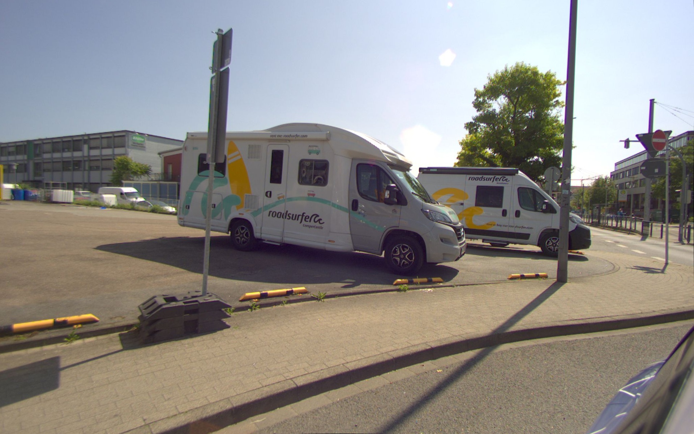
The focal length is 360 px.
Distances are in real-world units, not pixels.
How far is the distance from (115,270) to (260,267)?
230 centimetres

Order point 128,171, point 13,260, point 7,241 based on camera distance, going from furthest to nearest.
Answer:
point 128,171
point 7,241
point 13,260

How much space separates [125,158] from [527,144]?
47037mm

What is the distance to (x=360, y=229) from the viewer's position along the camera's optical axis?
7016 millimetres

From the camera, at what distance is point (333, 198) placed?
7140 mm

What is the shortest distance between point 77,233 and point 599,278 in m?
11.8

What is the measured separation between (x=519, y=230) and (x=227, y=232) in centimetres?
854

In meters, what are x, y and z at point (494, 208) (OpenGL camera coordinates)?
(4.83, 0.14, -11.38)

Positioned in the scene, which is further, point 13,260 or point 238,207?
point 238,207

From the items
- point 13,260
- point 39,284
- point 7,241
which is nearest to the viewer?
point 39,284

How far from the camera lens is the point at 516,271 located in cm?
746

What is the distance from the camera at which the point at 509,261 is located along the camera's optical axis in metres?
8.72

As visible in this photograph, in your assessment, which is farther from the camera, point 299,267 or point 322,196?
point 322,196

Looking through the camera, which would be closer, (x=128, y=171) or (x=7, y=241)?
(x=7, y=241)

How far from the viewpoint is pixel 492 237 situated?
37.5ft

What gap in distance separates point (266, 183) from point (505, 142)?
30.0 metres

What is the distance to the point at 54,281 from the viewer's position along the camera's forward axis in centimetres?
488

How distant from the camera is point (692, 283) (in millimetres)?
7128

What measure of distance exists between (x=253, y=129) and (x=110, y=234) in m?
4.59

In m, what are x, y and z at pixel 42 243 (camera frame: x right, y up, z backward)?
(-6.16, -0.61, -7.36)

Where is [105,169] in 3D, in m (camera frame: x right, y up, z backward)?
(-38.08, 6.69, -57.63)

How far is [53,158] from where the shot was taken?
6410 cm

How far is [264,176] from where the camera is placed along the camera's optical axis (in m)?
7.92
